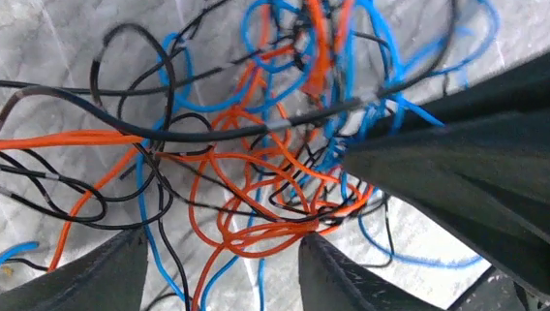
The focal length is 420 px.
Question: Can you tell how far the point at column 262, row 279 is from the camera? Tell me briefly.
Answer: 0.193 metres, roughly.

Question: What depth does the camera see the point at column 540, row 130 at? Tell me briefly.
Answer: Looks like 0.103 metres.

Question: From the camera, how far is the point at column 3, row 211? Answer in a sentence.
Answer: It's about 0.127 metres away.

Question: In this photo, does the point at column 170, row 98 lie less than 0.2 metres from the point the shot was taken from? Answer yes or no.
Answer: yes

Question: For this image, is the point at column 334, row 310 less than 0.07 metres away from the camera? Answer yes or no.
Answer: no

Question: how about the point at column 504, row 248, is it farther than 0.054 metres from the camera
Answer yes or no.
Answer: yes

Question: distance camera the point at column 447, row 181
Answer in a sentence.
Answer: It's 0.133 metres away.

